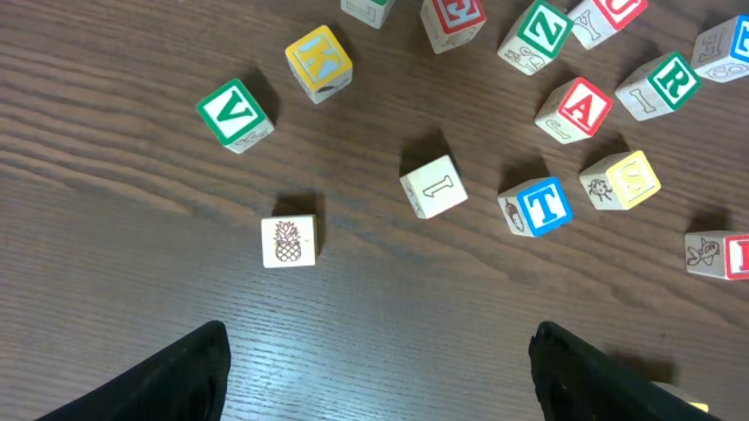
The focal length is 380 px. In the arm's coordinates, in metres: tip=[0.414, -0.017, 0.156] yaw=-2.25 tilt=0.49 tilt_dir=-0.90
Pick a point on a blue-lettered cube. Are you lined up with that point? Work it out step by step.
Blue-lettered cube: at (534, 204)
Going straight down, the gripper lands at: (346, 266)
Offset right in the image: about 0.116 m
Offset up in the image: about 0.043 m
Image right, in the arm's axes = (cos(yaw), sin(yaw)) = (cos(-2.25), sin(-2.25)) = (-0.628, -0.778)
Image up, in the arm's axes = (-sin(yaw), cos(yaw)) = (0.778, -0.628)
Move = offset right * image right + offset up * image up = 0.116 * (-0.628, -0.778) + 0.043 * (0.778, -0.628) = (-0.039, -0.117) m
New position = tip + move = (0.414, -0.017) + (-0.039, -0.117) = (0.375, -0.134) m
Length of the move = sqrt((-0.039)^2 + (-0.117)^2) = 0.123 m
Lined up (within 0.02 m)? 0.123 >= 0.02, so no
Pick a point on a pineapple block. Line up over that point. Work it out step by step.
Pineapple block: at (289, 232)
Going straight down, the gripper lands at: (346, 266)
Offset right in the image: about -0.034 m
Offset up in the image: about 0.024 m
Image right, in the arm's axes = (cos(yaw), sin(yaw)) = (cos(-2.25), sin(-2.25)) = (-0.628, -0.778)
Image up, in the arm's axes = (-sin(yaw), cos(yaw)) = (0.778, -0.628)
Move = offset right * image right + offset up * image up = -0.034 * (-0.628, -0.778) + 0.024 * (0.778, -0.628) = (0.040, 0.011) m
New position = tip + move = (0.414, -0.017) + (0.040, 0.011) = (0.454, -0.006) m
Length of the move = sqrt(0.040^2 + 0.011^2) = 0.041 m
Lined up before the move (within 0.02 m)? 0.041 >= 0.02, so no
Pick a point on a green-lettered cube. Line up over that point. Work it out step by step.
Green-lettered cube: at (229, 110)
Going straight down, the gripper lands at: (346, 266)
Offset right in the image: about -0.070 m
Offset up in the image: about 0.094 m
Image right, in the arm's axes = (cos(yaw), sin(yaw)) = (cos(-2.25), sin(-2.25)) = (-0.628, -0.778)
Image up, in the arm's axes = (-sin(yaw), cos(yaw)) = (0.778, -0.628)
Move = offset right * image right + offset up * image up = -0.070 * (-0.628, -0.778) + 0.094 * (0.778, -0.628) = (0.117, -0.005) m
New position = tip + move = (0.414, -0.017) + (0.117, -0.005) = (0.531, -0.022) m
Length of the move = sqrt(0.117^2 + (-0.005)^2) = 0.117 m
Lined up before the move (within 0.02 m)? 0.117 >= 0.02, so no
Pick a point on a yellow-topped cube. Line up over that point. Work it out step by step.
Yellow-topped cube: at (318, 59)
Going straight down, the gripper lands at: (346, 266)
Offset right in the image: about -0.019 m
Offset up in the image: about 0.126 m
Image right, in the arm's axes = (cos(yaw), sin(yaw)) = (cos(-2.25), sin(-2.25)) = (-0.628, -0.778)
Image up, in the arm's axes = (-sin(yaw), cos(yaw)) = (0.778, -0.628)
Move = offset right * image right + offset up * image up = -0.019 * (-0.628, -0.778) + 0.126 * (0.778, -0.628) = (0.110, -0.064) m
New position = tip + move = (0.414, -0.017) + (0.110, -0.064) = (0.524, -0.081) m
Length of the move = sqrt(0.110^2 + (-0.064)^2) = 0.127 m
Lined up before the move (within 0.02 m)? 0.127 >= 0.02, so no
